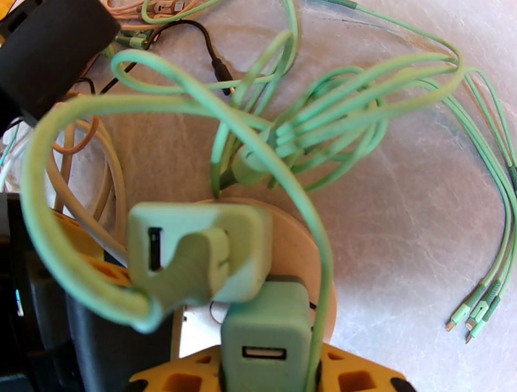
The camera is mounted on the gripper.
<question>Guess how far the green plug at (265, 322) is from the lens. A rough figure will do.</question>
<answer>66mm</answer>
<question>Distance of the spot at (145, 375) relative to the green plug at (265, 322)? A rough figure will do.</question>
<answer>40mm</answer>
<question>Is the spot at (380, 248) less than 300mm away from where the picture was taken?</question>
<answer>Yes</answer>
